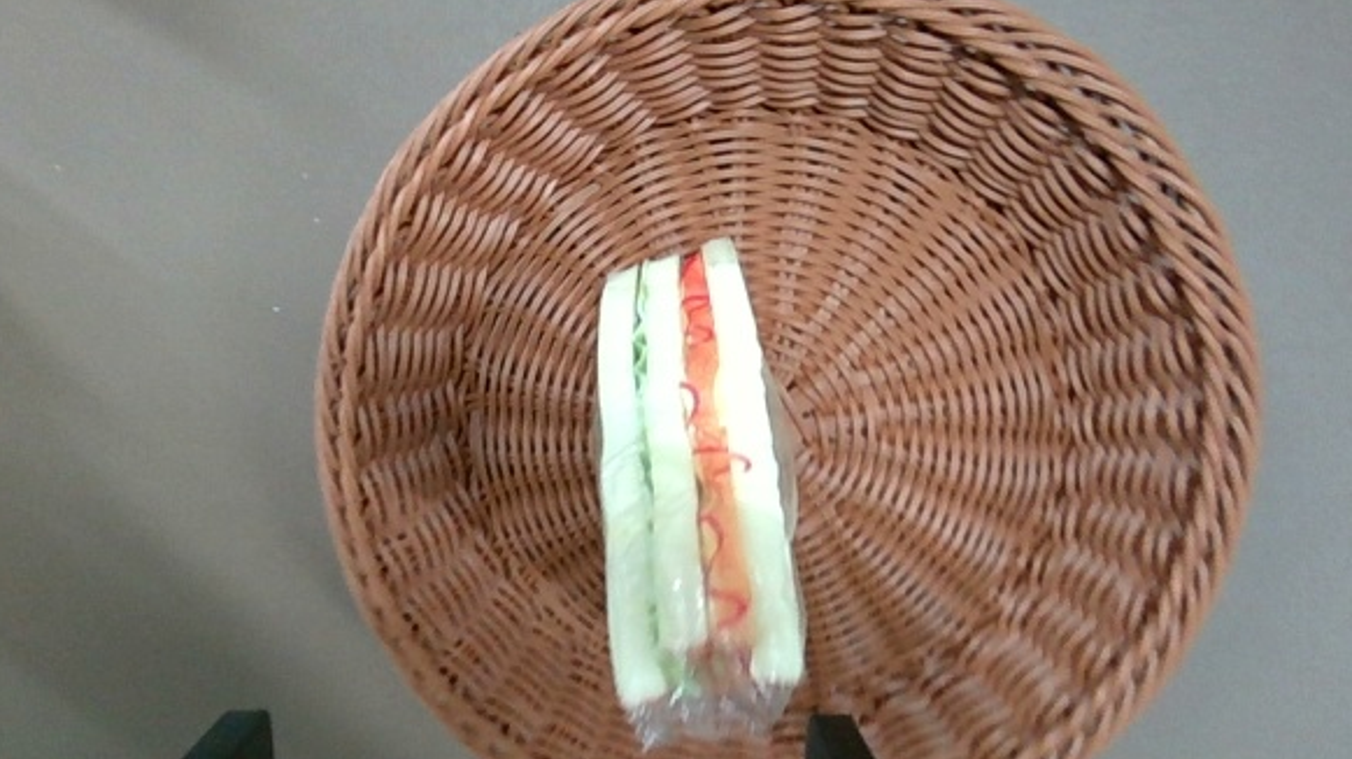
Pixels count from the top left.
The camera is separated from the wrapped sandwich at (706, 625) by 227 mm.
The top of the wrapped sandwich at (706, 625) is 129 mm above the work surface.
